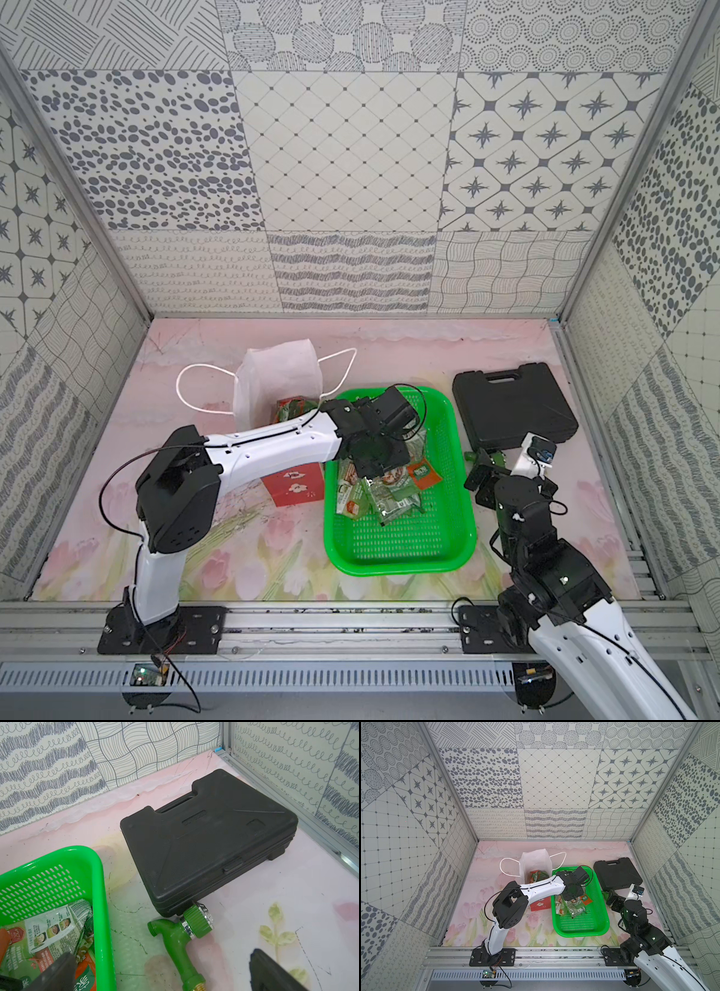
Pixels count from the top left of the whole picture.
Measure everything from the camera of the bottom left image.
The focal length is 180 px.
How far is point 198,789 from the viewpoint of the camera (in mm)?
353

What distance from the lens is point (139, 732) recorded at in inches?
19.65

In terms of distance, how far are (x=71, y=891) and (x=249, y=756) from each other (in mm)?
557

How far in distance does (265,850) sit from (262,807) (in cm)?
6.3

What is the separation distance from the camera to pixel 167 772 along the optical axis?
1.764ft

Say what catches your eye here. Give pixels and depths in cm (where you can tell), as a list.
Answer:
- green mesh basket (104, 921)
- green tap (184, 950): 23.3 cm
- black case (207, 842): 27.0 cm

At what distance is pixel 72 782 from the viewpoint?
519 millimetres

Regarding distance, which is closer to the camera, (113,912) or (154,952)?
(154,952)

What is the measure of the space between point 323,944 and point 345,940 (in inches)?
0.91

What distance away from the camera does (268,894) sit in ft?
0.92

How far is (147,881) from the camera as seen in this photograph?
25.0cm

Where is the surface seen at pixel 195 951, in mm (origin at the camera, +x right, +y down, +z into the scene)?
(20, 117, 248)

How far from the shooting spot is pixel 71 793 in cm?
53.9

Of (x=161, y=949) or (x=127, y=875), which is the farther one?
(x=127, y=875)

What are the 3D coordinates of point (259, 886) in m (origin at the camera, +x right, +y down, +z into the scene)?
(0.117, 0.041, 0.290)

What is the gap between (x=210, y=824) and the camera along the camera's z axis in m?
0.29

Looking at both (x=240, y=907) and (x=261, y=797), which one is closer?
(x=240, y=907)

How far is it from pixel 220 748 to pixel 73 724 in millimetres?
423
